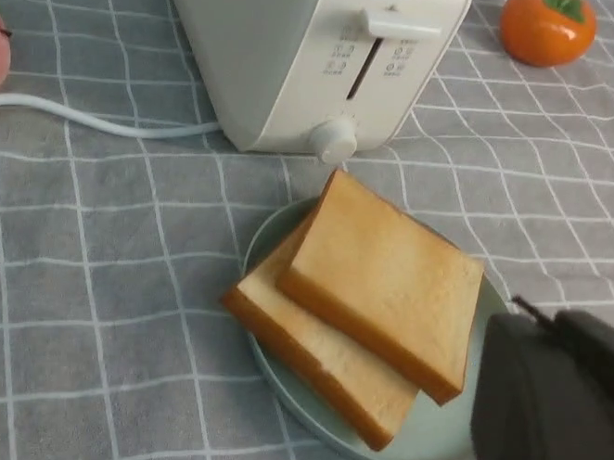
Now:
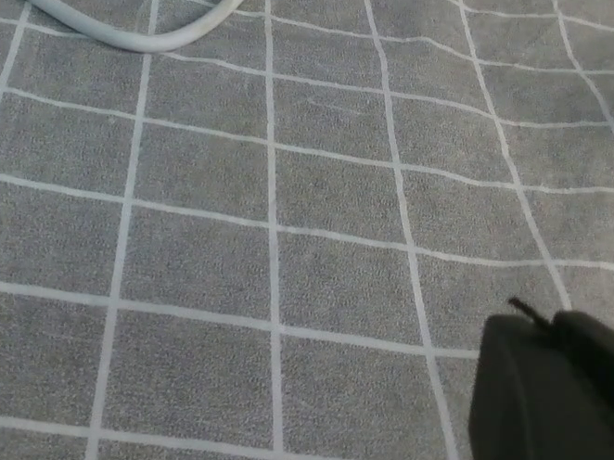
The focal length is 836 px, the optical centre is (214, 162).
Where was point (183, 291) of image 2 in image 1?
out of view
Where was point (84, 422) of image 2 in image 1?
out of view
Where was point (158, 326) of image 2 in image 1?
out of view
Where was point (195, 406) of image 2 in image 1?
out of view
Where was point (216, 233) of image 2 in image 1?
out of view
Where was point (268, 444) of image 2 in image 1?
out of view
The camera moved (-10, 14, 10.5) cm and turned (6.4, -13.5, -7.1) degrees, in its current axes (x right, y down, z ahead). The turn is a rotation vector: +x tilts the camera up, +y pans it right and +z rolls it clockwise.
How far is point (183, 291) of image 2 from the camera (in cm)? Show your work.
Same point in image 1: out of view, so can't triangulate
Depth by eye ≈ 23.1 cm
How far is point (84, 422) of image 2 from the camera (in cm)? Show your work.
Same point in image 1: out of view, so can't triangulate
Depth by eye ≈ 19.7 cm
